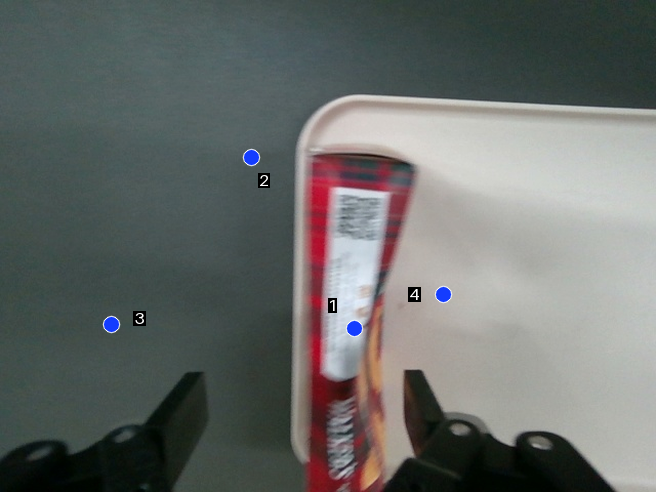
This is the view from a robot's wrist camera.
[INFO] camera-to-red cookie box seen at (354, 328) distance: 14.9 centimetres
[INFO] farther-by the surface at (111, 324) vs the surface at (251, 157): 3.8 centimetres
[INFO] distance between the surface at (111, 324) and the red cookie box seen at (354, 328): 21.5 centimetres
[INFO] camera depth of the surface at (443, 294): 26.2 centimetres
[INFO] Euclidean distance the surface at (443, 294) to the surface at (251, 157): 15.1 centimetres
